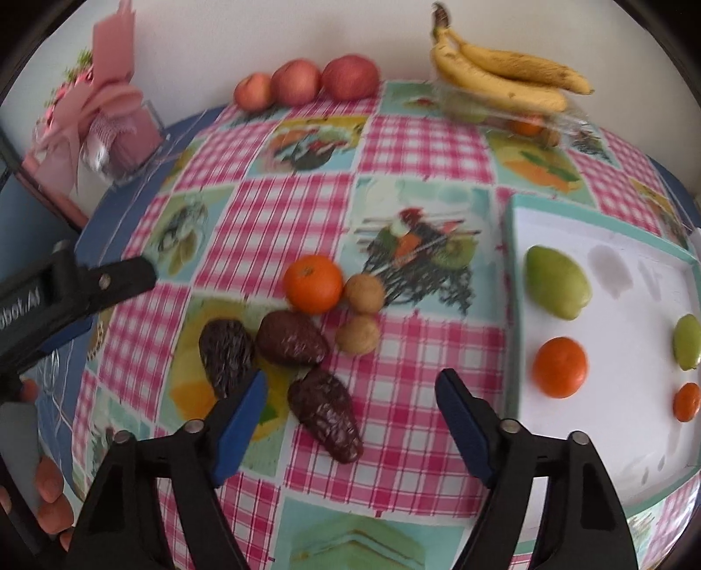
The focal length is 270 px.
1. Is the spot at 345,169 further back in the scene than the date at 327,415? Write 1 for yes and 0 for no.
1
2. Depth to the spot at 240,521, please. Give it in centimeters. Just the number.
12
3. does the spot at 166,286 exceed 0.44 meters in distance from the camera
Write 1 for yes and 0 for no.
0
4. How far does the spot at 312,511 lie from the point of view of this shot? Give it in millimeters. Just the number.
125
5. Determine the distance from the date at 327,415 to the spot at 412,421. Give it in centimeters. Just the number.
5
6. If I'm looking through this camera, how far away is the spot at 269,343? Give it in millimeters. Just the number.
147
